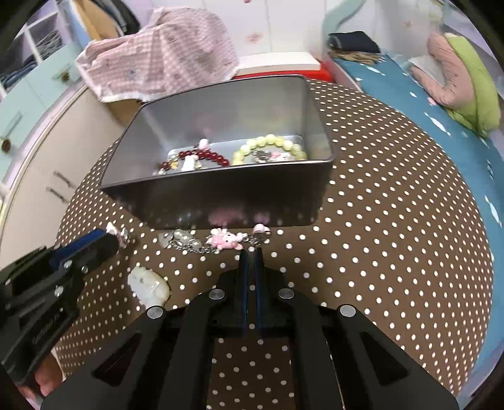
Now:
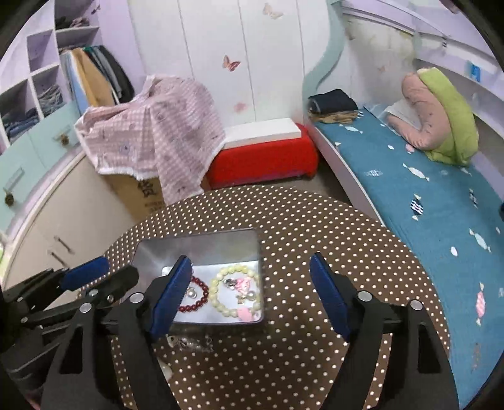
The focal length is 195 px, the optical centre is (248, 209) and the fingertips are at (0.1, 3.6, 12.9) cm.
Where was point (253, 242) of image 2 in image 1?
[298, 96]
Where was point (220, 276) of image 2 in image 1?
[246, 149]
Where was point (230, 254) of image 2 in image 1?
[261, 123]
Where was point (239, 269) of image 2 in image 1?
[272, 141]
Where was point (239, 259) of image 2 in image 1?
[273, 128]
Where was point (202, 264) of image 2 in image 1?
[222, 140]
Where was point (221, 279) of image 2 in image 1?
[249, 153]
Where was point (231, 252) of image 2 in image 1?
[264, 120]
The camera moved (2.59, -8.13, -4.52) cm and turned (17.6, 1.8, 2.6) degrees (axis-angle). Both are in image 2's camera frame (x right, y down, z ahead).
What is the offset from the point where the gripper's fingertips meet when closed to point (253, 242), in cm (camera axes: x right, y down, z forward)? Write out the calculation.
In image 1: (298, 96)
Lens distortion: too large to triangulate
Depth: about 20.7 cm
Right of the camera = (x - centre x) * depth / focal length = (253 - 248) * 20.7 / 195 = 0.5 cm
Down from the camera = (y - centre y) * depth / focal length = (242 - 209) * 20.7 / 195 = 3.5 cm
From the fingertips = (right, down, depth) - fingertips = (0.5, 3.5, 20.7) - (0.1, 3.6, 12.9) = (0.4, -0.1, 7.8) cm
Is that point where the fingertips would close? no
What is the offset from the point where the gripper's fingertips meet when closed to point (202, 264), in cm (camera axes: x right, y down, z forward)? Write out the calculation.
In image 1: (222, 140)
Lens distortion: too large to triangulate
Depth: about 24.1 cm
Right of the camera: about -6.0 cm
Down from the camera: about 7.1 cm
From the fingertips = (right, down, depth) - fingertips = (-6.0, 7.1, 24.1) - (0.1, 3.6, 12.9) = (-6.1, 3.5, 11.2) cm
Is that point where the fingertips would close? no
